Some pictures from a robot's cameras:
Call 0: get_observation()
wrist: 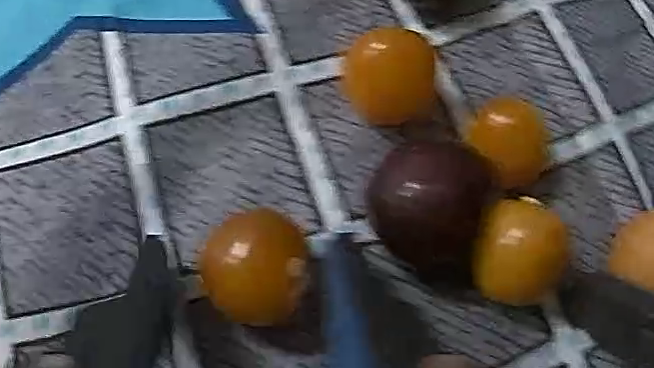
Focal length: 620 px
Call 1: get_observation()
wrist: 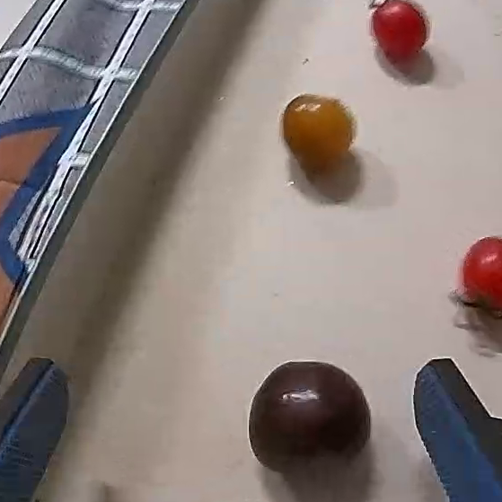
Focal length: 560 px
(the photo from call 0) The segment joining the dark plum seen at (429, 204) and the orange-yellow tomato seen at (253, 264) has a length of 36 mm.
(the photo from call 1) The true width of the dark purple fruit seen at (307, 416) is 28 mm.
